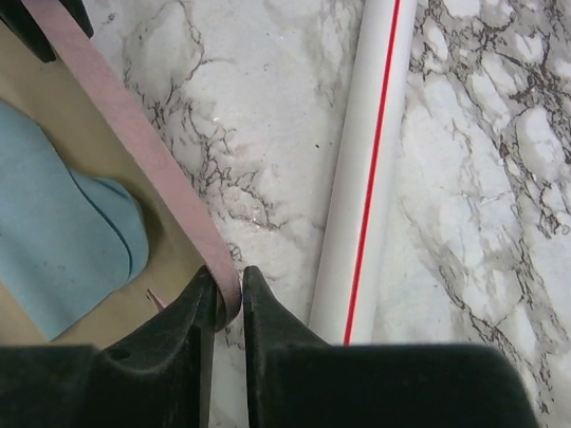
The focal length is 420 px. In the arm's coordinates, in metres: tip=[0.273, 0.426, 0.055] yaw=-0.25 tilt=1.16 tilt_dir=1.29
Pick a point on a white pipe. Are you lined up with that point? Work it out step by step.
White pipe: at (347, 286)
Going straight down, the gripper lands at: (234, 276)
Gap right in the picture: about 0.043 m
Gap up in the picture: about -0.003 m
Picture right, in the arm's axes = (cos(yaw), sin(yaw)) = (cos(-0.25), sin(-0.25)) = (0.969, -0.247)
Picture up, in the arm's axes = (-sin(yaw), cos(yaw)) = (0.247, 0.969)
Move = gap right * picture right + gap up * picture up = 0.043 * (0.969, -0.247) + (-0.003) * (0.247, 0.969) = (0.041, -0.014) m
Goal = tip + move = (0.273, 0.426) + (0.041, -0.014) = (0.314, 0.412) m
Distance to move = sqrt(0.041^2 + (-0.014)^2) = 0.043 m
Lined up (within 0.02 m)? 0.043 >= 0.02, so no
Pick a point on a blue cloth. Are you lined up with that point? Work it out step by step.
Blue cloth: at (60, 235)
Going straight down, the gripper lands at: (234, 276)
Gap right in the picture: about -0.066 m
Gap up in the picture: about 0.017 m
Picture right, in the arm's axes = (cos(yaw), sin(yaw)) = (cos(-0.25), sin(-0.25)) = (0.969, -0.247)
Picture up, in the arm's axes = (-sin(yaw), cos(yaw)) = (0.247, 0.969)
Move = gap right * picture right + gap up * picture up = -0.066 * (0.969, -0.247) + 0.017 * (0.247, 0.969) = (-0.060, 0.033) m
Goal = tip + move = (0.273, 0.426) + (-0.060, 0.033) = (0.213, 0.459) m
Distance to move = sqrt((-0.060)^2 + 0.033^2) = 0.068 m
Lined up (within 0.02 m)? 0.068 >= 0.02, so no
